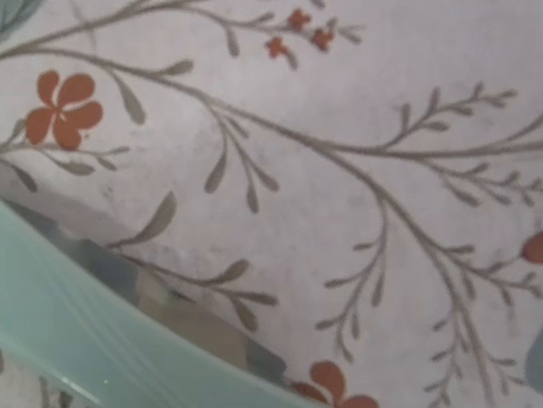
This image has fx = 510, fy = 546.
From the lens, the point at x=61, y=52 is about 10.0cm away.
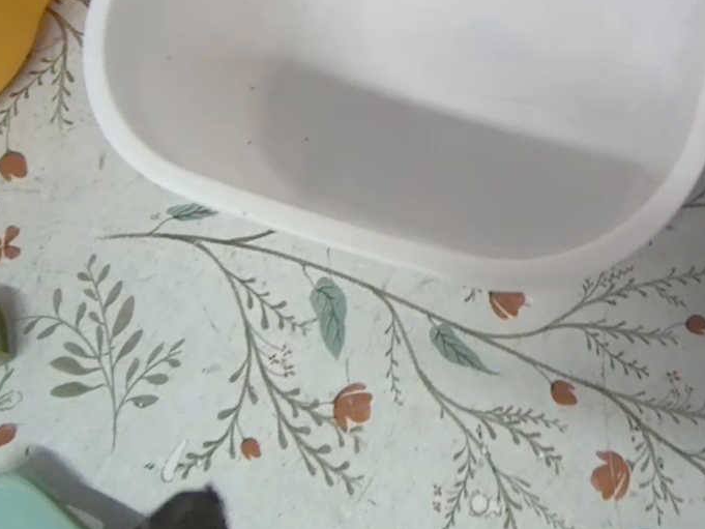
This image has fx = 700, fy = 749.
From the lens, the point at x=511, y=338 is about 21.4cm away.
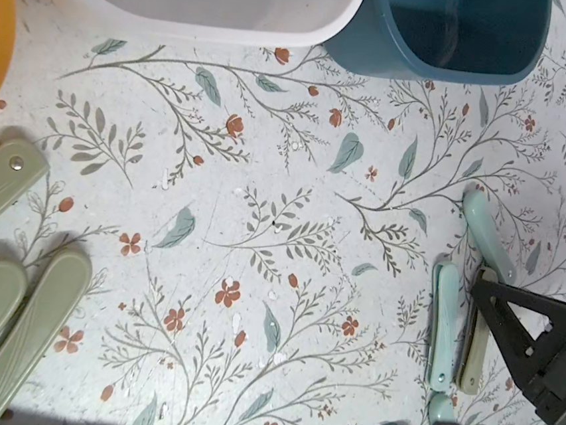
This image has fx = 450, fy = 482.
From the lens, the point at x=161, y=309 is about 24.3cm away.
